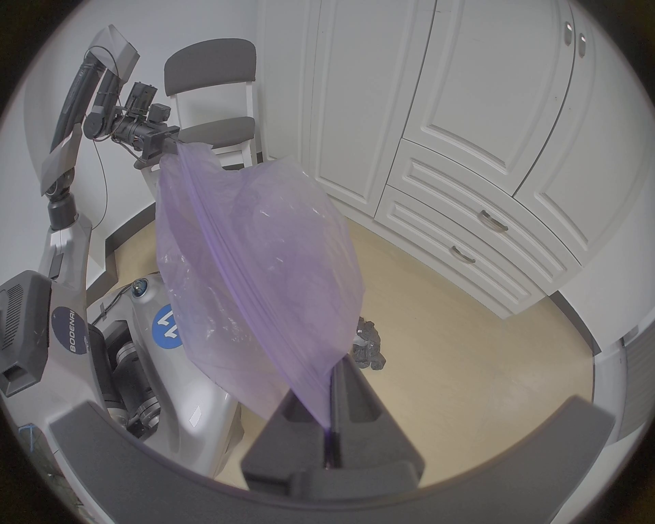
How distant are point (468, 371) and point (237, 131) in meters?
1.10

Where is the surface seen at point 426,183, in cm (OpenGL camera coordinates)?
(33.9, 27.2, -53.0)

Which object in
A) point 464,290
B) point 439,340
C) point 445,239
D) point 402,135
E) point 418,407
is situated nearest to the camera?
point 418,407

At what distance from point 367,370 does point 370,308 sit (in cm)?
21.1

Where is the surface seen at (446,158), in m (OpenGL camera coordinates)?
(0.369, 0.320, -0.436)

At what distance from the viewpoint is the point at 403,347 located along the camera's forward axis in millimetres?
529

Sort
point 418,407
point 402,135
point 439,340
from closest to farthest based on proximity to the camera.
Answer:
point 418,407, point 402,135, point 439,340

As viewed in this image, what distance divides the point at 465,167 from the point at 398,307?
0.52 m

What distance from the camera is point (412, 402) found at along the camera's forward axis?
423 mm

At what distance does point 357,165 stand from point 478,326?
0.85m

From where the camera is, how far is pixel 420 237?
2.229ft

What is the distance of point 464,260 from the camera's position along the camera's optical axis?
599 mm

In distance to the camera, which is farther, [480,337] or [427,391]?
[480,337]

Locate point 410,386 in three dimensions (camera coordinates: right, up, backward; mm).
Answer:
(259, -387, -453)

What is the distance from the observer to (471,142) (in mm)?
360

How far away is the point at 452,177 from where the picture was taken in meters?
0.46

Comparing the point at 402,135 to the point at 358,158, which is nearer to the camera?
the point at 402,135

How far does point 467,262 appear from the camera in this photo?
59.5 cm

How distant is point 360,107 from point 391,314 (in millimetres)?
744

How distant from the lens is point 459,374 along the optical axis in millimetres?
472

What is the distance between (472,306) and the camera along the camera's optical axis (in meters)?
0.64

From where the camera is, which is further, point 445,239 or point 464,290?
point 464,290

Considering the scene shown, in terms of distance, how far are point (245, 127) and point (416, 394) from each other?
989 mm
